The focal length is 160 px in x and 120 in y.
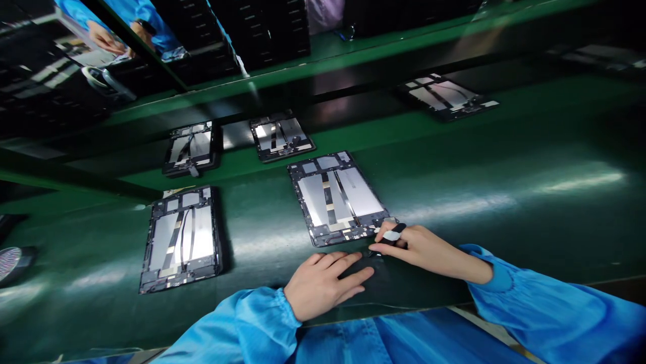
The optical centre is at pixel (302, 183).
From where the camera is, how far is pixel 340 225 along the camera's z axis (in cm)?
29.5

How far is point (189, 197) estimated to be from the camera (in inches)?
15.14

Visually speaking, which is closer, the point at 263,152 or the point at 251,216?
the point at 251,216

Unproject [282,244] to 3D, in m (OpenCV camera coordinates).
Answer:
(-0.040, 0.160, 0.318)

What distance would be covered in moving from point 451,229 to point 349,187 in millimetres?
202

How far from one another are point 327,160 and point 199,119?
71.9 centimetres

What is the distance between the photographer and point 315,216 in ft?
1.029

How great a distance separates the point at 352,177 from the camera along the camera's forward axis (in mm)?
343

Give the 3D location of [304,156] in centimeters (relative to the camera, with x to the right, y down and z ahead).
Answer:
(0.5, -9.5, 43.1)

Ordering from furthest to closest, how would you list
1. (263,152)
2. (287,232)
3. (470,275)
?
1. (263,152)
2. (287,232)
3. (470,275)

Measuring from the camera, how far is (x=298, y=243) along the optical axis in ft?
1.033

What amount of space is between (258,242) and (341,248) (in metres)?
0.164

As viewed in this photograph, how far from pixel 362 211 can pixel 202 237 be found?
32.7 centimetres

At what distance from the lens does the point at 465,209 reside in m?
0.299

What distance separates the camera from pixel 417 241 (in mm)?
220

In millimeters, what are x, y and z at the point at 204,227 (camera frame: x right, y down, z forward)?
(-207, 124, 340)

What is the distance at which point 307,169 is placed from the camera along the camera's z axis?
371 mm

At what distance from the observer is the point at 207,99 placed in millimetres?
708

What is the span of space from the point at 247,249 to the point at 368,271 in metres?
0.227

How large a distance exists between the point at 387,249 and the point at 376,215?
0.075 m

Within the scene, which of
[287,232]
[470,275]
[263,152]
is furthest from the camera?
[263,152]

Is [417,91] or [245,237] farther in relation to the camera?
[417,91]
